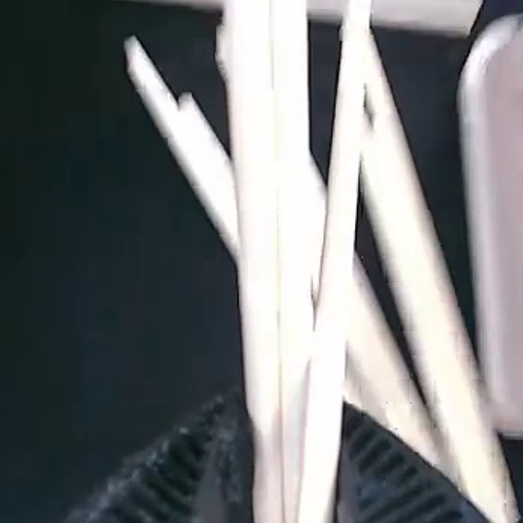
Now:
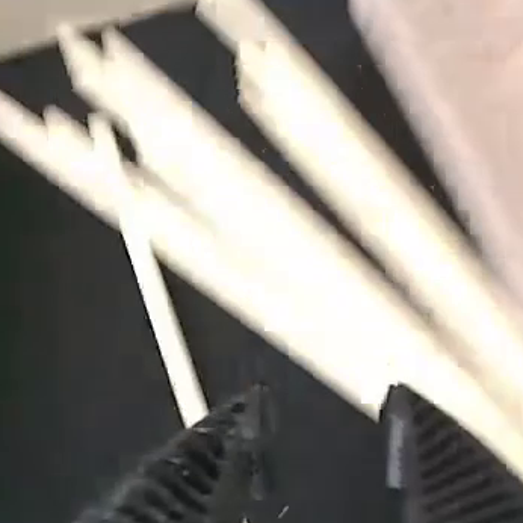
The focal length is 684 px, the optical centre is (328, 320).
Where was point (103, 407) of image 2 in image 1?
[124, 382]
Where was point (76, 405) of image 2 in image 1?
[102, 373]
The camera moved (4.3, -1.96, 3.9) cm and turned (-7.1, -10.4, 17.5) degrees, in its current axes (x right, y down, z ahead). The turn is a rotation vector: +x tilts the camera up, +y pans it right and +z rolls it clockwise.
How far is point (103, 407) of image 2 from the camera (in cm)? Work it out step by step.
Same point in image 1: (124, 382)
Lens distortion: small
Corrected for the turn = (124, 382) rotated by (7.1, 10.4, -17.5) degrees = (267, 335)
Disparity in x = 267 - 103 = 164 px
Pixels from centre = 267 - 328 = -61 px
Depth = (focal length * move right - pixels from centre * move ahead) / disparity = (684 * 4.3 - (-61) * 3.9) / 164 = (2941.2 - (-237.9)) / 164 = 3179.1 / 164 = 19.4 cm
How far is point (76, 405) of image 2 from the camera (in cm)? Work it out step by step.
Same point in image 1: (102, 373)
Lens distortion: small
Corrected for the turn = (102, 373) rotated by (7.1, 10.4, -17.5) degrees = (245, 333)
Disparity in x = 245 - 76 = 169 px
Pixels from centre = 245 - 328 = -83 px
Depth = (focal length * move right - pixels from centre * move ahead) / disparity = (684 * 4.3 - (-83) * 3.9) / 169 = (2941.2 - (-323.7)) / 169 = 3264.9 / 169 = 19.3 cm
